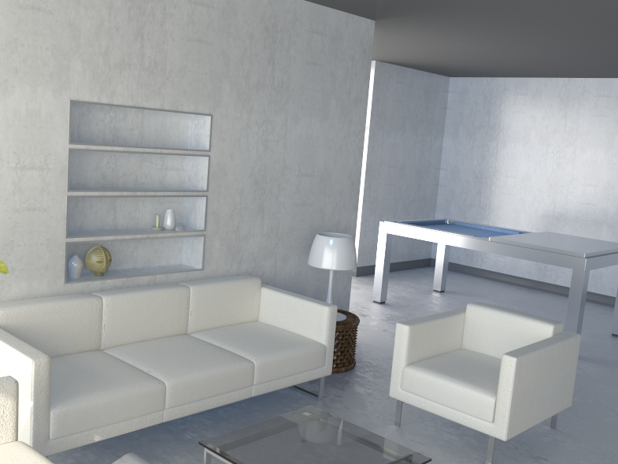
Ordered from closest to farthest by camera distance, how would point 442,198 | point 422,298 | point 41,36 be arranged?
point 41,36 → point 422,298 → point 442,198

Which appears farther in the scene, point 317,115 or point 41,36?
point 317,115

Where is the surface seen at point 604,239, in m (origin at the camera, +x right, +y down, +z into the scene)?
(3.30, 0.08, 7.72)

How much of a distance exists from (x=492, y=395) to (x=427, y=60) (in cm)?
478

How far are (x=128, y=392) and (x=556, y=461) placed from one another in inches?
88.1

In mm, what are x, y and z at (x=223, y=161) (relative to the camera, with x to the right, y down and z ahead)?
(-548, -448, 4488)

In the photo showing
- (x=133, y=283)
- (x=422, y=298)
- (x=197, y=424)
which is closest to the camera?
(x=197, y=424)

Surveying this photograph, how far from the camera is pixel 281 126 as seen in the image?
4.80 metres

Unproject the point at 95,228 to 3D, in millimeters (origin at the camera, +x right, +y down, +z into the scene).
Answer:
(-1256, -23, 4154)

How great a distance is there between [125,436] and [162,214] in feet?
4.77

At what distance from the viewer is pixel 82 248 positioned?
4.11 metres

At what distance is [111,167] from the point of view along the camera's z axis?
4.17 m

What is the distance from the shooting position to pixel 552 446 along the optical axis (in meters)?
3.84

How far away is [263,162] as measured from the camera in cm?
473

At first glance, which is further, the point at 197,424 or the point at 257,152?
the point at 257,152

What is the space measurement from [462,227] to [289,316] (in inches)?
133

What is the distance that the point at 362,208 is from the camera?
814 centimetres

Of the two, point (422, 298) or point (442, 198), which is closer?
point (422, 298)

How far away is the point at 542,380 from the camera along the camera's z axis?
368cm

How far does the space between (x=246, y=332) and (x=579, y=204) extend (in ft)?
16.8

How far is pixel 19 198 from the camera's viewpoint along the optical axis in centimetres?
359

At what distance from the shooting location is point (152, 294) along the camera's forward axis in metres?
3.96

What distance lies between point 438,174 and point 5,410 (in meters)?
7.27
